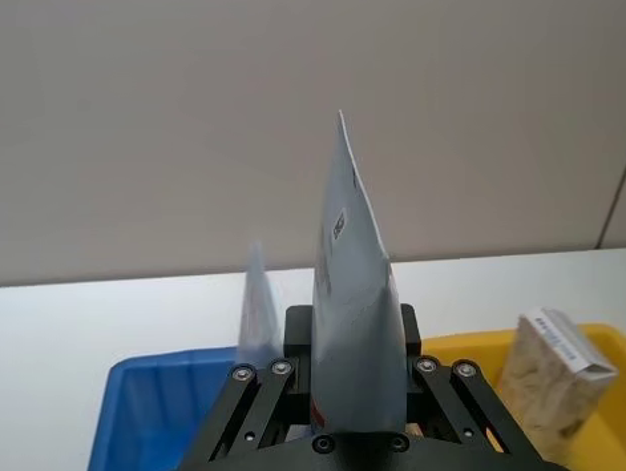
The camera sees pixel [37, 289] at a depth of 0.53 m.
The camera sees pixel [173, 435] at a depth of 0.41 m.
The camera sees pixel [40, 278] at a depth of 0.53 m.
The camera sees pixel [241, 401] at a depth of 0.14 m.
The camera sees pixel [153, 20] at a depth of 0.43 m.
